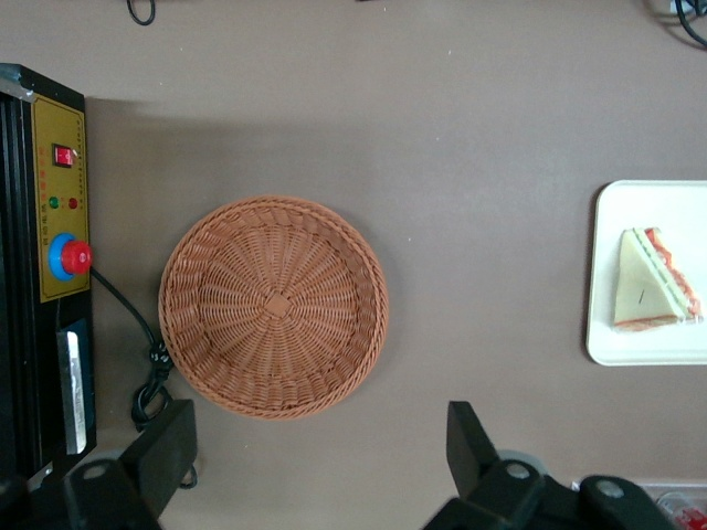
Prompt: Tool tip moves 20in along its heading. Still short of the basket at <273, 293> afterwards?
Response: no

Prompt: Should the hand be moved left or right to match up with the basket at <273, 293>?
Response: left

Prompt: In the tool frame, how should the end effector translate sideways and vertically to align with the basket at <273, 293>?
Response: left: 3.9in, down: 1.9in

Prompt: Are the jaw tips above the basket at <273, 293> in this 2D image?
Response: no

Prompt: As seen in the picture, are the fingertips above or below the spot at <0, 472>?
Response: above

